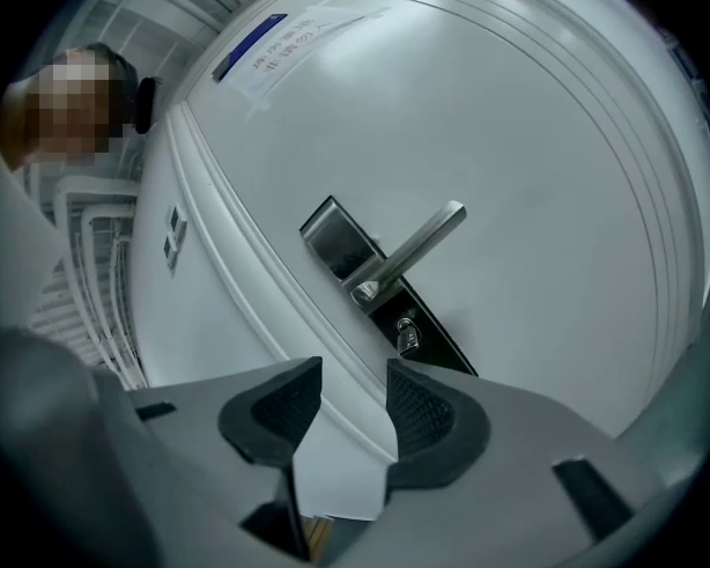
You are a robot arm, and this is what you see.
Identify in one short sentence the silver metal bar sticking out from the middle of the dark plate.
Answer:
It is a door handle.
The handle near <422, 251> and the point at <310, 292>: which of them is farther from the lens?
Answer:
The point at <310, 292>.
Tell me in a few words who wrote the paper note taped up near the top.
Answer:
Can't tell from the photo
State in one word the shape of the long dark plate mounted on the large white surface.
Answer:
Rectangular
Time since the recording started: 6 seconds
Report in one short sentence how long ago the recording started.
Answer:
The recording started 6 seconds ago.
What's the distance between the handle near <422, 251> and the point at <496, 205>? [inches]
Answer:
5.1 inches.
